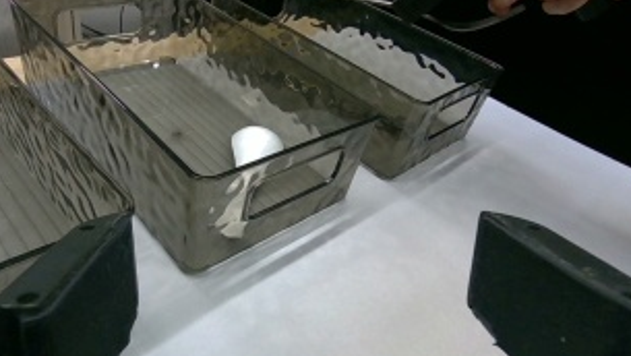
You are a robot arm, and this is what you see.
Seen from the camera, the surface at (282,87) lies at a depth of 372 millimeters.
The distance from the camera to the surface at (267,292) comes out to 266 millimeters.
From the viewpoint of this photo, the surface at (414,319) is 279 millimeters away.
